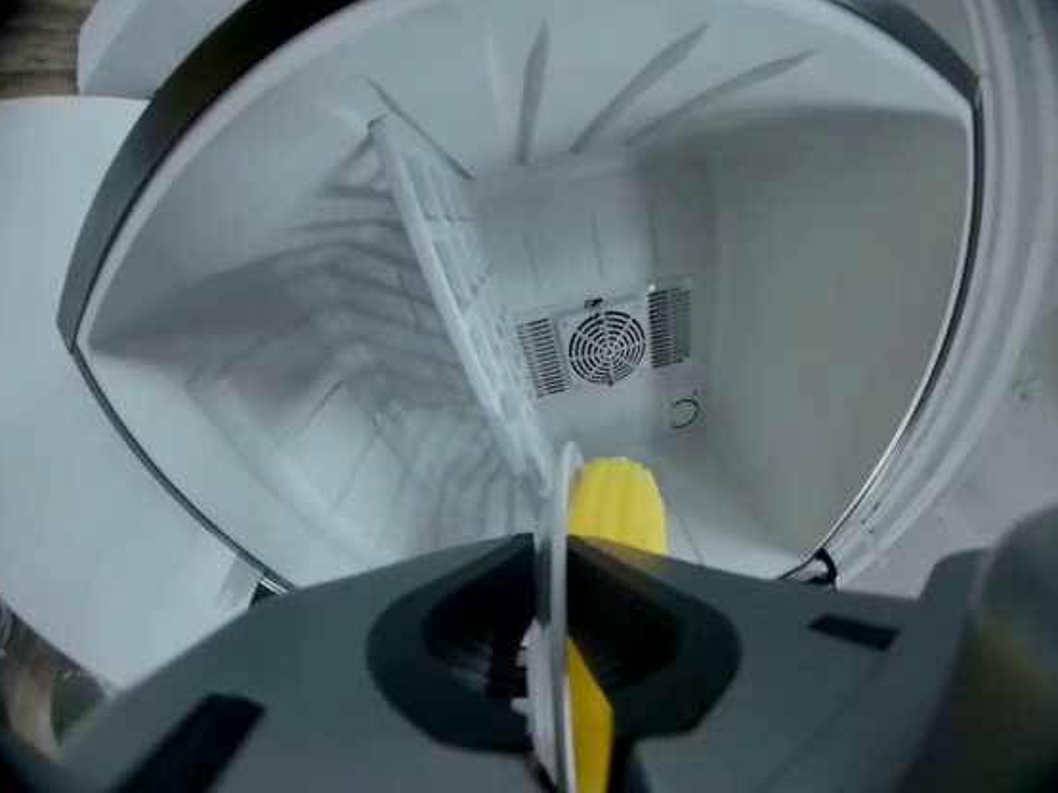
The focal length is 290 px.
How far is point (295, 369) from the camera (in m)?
0.179
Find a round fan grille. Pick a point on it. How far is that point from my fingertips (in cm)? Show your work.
Where the fingertips would meet: at (571, 529), depth ≈ 11.0 cm
Round fan grille: at (606, 346), depth ≈ 28.2 cm
Forward = object depth - fingertip depth = 28.2 - 11.0 = 17.2 cm
Right of the fingertips ≈ 4.6 cm
Down from the fingertips ≈ -10.3 cm
Straight-line distance = √(forward² + right² + down²) = √(17.2² + 4.6² + (-10.3)²) = 20.6 cm
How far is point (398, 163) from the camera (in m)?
0.065
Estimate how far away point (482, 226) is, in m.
0.218
